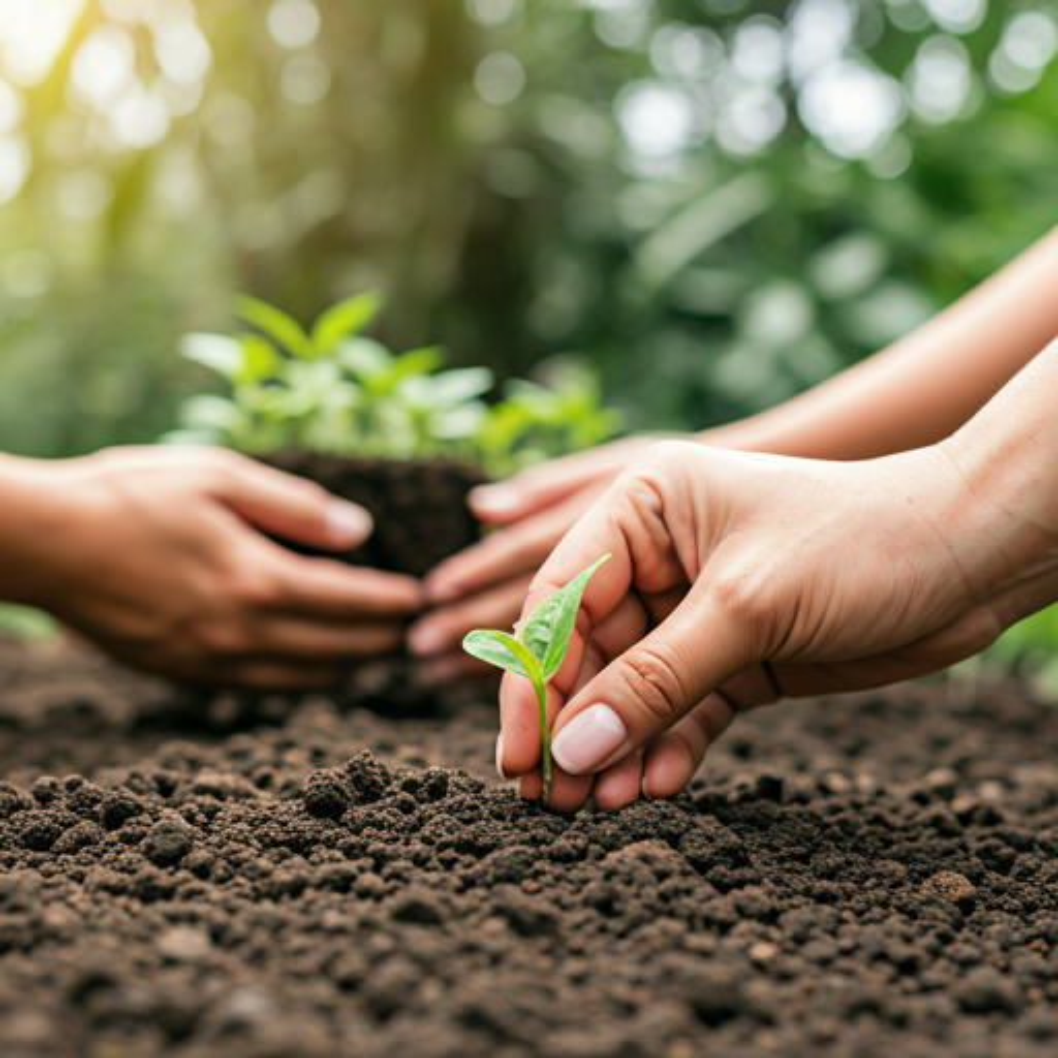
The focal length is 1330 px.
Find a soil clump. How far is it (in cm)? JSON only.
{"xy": [397, 505], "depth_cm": 54.2}
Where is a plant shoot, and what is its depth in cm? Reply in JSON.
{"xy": [538, 649], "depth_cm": 35.4}
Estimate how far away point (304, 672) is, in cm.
54.3
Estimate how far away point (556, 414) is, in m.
0.603
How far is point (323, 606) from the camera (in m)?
0.522
